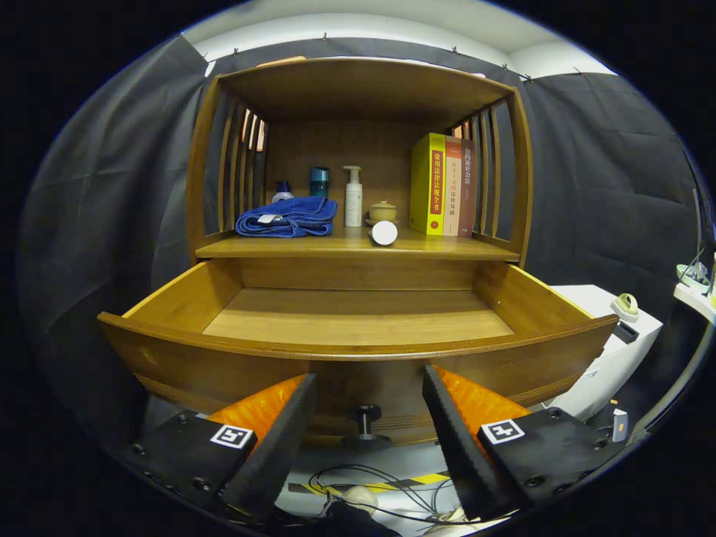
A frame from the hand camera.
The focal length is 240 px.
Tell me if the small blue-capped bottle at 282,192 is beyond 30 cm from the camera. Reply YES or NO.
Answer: YES.
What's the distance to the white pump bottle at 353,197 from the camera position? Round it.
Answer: It's about 62 cm away.
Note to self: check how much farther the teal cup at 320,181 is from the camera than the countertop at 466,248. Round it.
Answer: It's 22 cm deeper.
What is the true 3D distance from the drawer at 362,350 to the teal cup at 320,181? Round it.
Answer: Just about 57 cm.
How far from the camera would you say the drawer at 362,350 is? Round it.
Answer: That's 14 cm.
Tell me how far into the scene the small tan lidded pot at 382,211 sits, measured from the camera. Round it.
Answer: The small tan lidded pot at 382,211 sits about 59 cm away.
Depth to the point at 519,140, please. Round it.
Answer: Looks like 30 cm.
